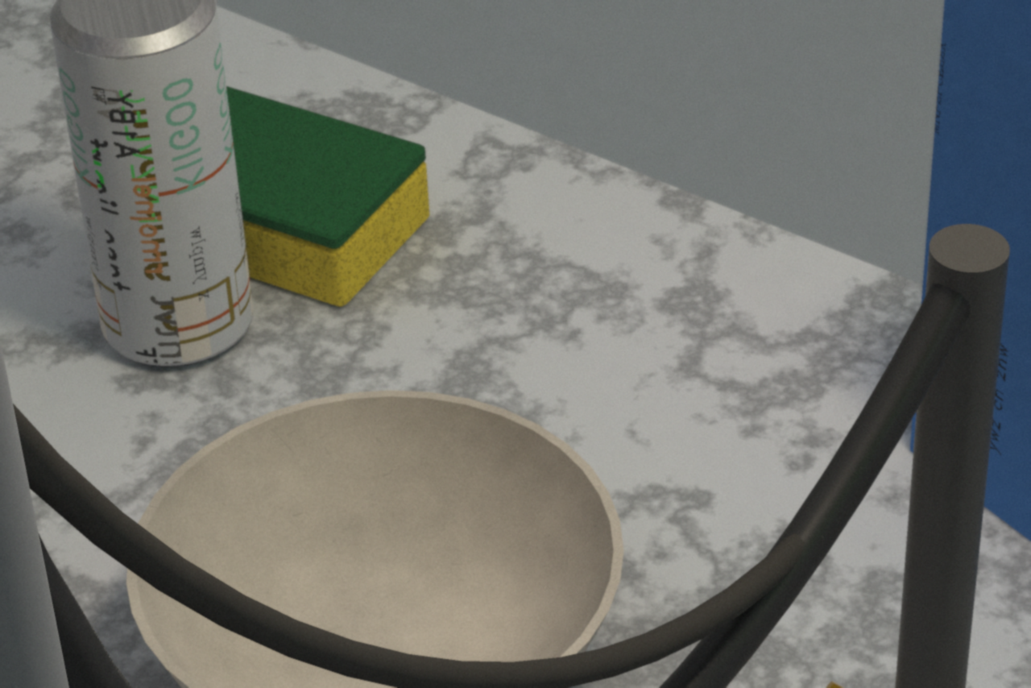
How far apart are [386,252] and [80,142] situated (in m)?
0.135

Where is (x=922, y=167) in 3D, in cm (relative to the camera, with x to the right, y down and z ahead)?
(31.0, -13.4, 209.3)

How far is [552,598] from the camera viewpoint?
830 millimetres

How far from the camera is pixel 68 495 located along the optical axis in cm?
39.5

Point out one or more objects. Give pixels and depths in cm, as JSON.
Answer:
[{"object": "can", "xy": [155, 175], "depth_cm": 88.9}]

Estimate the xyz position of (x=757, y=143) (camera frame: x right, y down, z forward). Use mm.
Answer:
(187, -154, 2125)

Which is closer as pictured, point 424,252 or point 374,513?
point 374,513

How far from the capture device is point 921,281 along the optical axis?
1986 millimetres

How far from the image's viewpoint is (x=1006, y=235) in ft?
2.657

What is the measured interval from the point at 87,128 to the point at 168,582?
48.0cm

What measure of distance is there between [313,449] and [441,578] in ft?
0.187

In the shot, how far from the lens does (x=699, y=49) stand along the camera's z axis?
7.311 feet

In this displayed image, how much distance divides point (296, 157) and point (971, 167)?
274 mm

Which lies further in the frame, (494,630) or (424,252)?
(424,252)

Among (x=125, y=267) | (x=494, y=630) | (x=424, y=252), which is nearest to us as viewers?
(x=494, y=630)

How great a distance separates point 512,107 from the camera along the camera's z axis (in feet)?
7.131

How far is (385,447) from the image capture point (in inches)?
33.99

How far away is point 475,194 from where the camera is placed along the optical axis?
1016mm
